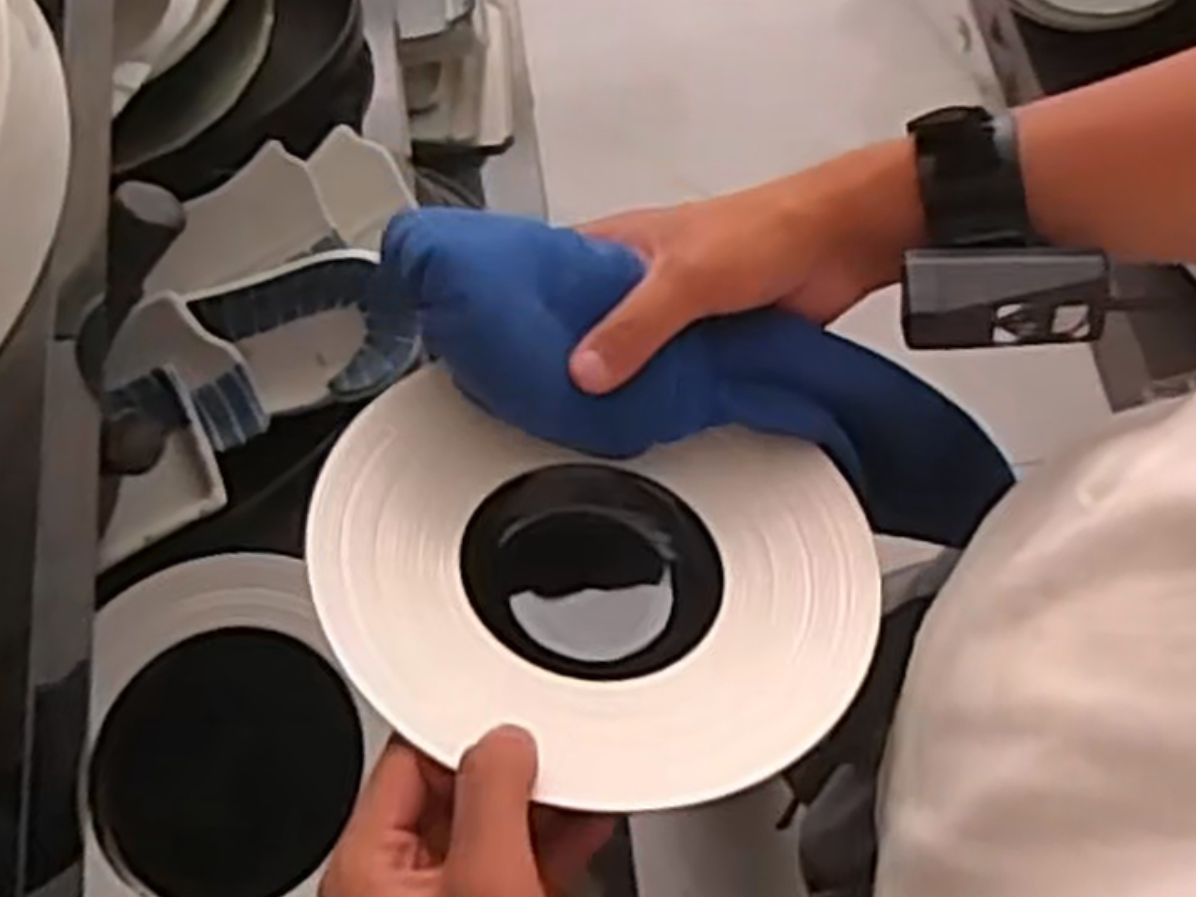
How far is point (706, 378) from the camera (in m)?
0.474
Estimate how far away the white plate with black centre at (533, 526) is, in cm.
45.3
